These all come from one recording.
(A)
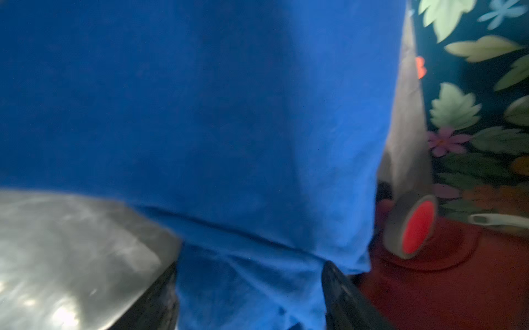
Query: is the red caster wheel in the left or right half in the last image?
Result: right
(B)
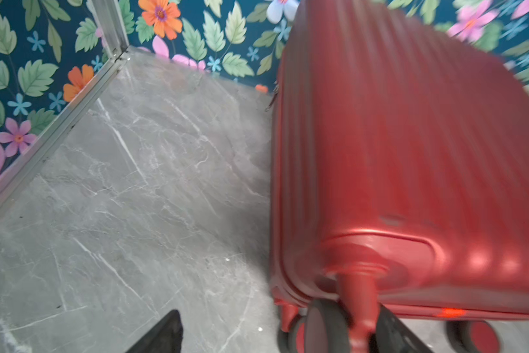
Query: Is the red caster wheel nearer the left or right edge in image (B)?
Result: right
